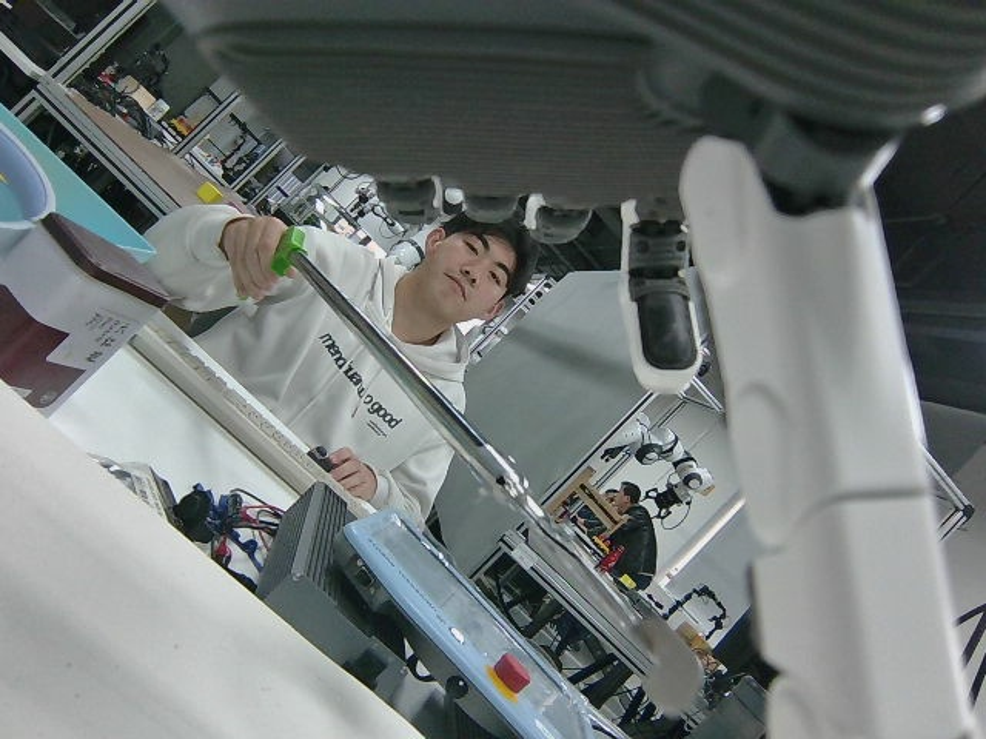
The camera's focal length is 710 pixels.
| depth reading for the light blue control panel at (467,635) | 0.581 m. |
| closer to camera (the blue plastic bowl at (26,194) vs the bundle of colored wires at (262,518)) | The blue plastic bowl. |
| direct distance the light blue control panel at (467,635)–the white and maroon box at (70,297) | 0.383 m. |
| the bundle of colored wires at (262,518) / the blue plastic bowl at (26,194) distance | 0.350 m. |
